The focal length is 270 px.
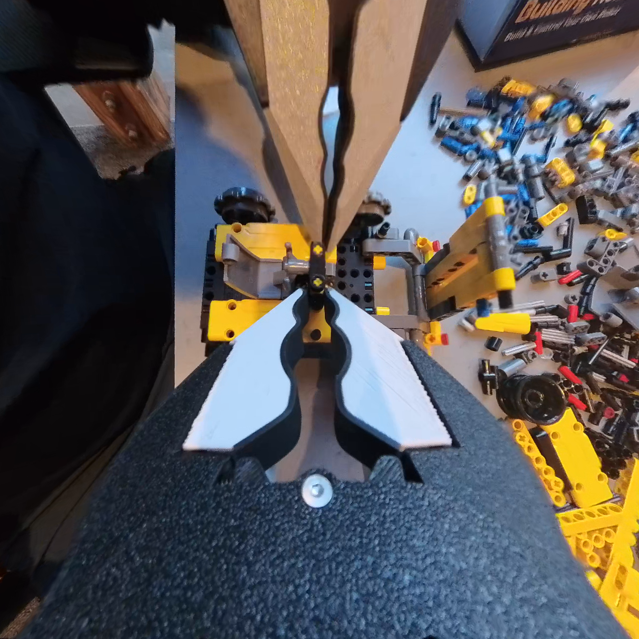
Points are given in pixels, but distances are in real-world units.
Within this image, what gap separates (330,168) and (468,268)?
13.8cm

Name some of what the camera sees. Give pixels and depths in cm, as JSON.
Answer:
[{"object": "wooden furniture leg", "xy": [121, 114], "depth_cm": 85.5}, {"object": "dark box", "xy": [553, 31], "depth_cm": 21.7}]

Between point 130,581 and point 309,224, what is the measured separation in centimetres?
13.5

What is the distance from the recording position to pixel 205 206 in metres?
0.206

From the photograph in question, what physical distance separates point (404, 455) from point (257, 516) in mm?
34

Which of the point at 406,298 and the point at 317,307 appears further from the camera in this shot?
the point at 406,298

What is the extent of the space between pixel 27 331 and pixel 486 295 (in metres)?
0.256

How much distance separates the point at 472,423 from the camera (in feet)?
0.227

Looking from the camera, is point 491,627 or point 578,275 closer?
point 491,627

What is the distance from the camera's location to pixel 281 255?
15.8 cm

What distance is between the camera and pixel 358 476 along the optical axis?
0.174 m

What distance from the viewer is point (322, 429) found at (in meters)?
0.179

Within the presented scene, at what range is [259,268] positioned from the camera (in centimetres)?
15.6

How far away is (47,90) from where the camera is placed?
3.271 ft

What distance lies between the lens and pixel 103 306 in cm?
20.3

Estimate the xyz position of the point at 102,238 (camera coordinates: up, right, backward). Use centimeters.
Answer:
(6.5, -17.5, -21.6)

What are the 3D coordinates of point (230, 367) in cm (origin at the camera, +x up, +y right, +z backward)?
(-1.5, -2.8, -8.5)

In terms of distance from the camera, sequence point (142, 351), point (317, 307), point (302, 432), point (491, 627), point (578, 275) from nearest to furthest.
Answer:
point (491, 627) < point (317, 307) < point (302, 432) < point (578, 275) < point (142, 351)
